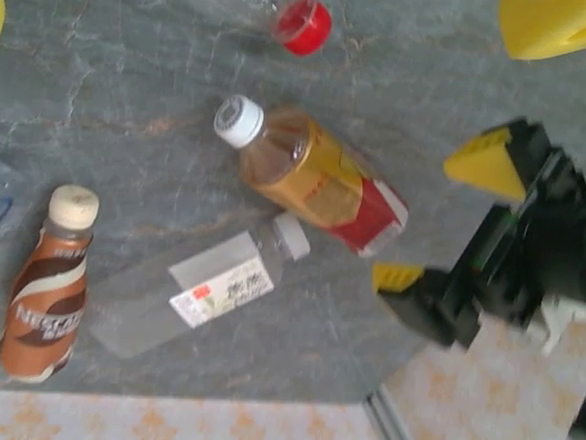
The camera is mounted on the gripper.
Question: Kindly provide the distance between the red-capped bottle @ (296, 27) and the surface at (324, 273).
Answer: approx. 30.4 cm

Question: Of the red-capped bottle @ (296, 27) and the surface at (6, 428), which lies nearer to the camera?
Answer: the red-capped bottle @ (296, 27)

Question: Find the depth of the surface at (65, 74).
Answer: approx. 29.8 cm

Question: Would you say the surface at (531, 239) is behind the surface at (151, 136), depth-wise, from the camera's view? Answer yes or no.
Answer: no

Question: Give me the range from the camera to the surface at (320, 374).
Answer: approx. 70.6 cm

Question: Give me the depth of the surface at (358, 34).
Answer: approx. 35.5 cm

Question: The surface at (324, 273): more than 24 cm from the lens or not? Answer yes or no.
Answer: yes

